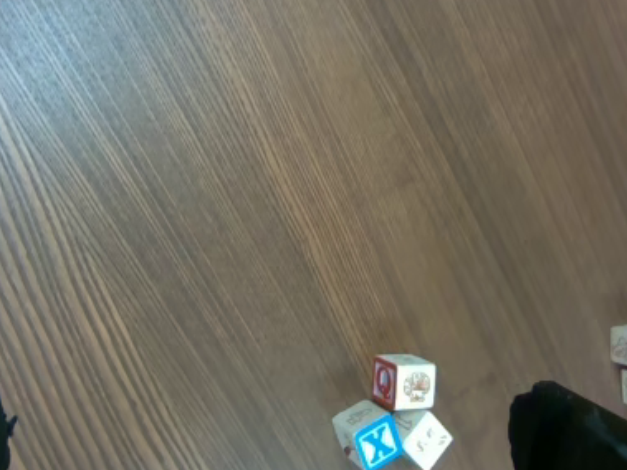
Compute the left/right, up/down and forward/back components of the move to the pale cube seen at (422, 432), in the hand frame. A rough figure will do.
4 in right, then 8 in down, then 7 in forward
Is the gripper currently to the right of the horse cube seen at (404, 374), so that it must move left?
no
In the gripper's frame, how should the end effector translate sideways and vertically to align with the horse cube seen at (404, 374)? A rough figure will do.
4 in right, then 7 in down
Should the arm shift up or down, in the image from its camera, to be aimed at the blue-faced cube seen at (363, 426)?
down
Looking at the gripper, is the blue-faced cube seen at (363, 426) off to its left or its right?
right
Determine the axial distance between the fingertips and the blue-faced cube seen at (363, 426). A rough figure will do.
around 7 in
